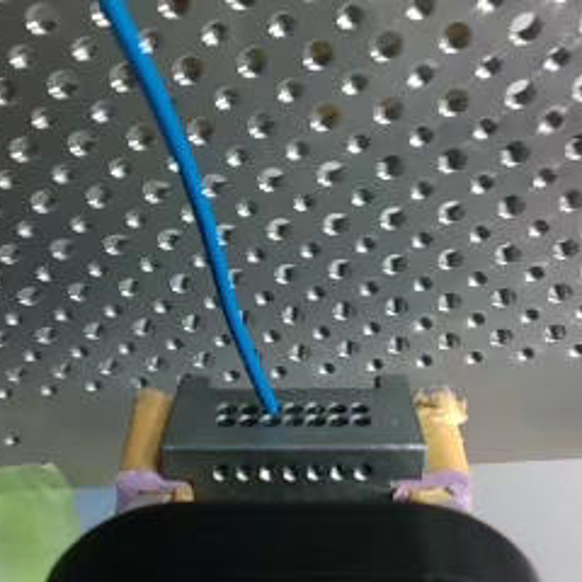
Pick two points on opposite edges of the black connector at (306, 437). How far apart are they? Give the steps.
Actual size ≈ 3.8 cm
Endpoints: (163, 437), (420, 437)
Size in pixels = 420 − 163 = 257 px
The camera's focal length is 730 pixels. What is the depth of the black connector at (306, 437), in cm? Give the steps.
Depth = focal length × actual size / size in pixels = 730 × 3.8 / 257 = 10.8 cm
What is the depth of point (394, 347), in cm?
29.6
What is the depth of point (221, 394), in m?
0.120
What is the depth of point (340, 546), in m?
0.079
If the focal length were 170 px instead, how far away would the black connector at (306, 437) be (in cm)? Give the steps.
Depth = focal length × actual size / size in pixels = 170 × 3.8 / 257 = 2.5 cm
